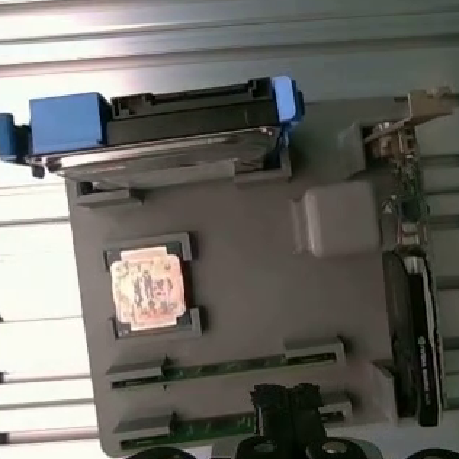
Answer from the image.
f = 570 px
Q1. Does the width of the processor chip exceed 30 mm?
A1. Yes.

